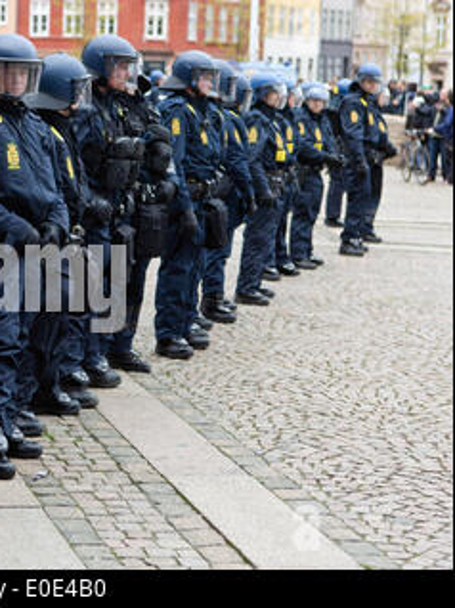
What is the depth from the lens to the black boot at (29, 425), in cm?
775.8
